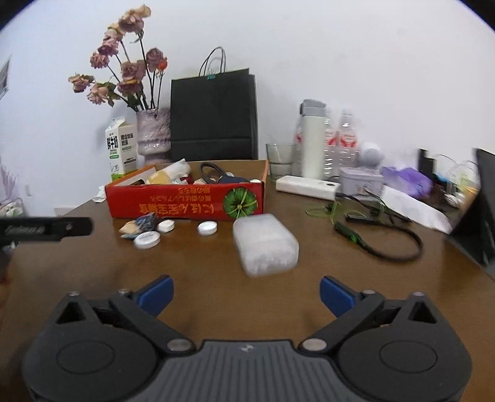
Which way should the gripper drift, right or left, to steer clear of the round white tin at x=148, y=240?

Right

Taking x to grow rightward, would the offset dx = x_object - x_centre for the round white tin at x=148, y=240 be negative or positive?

Negative

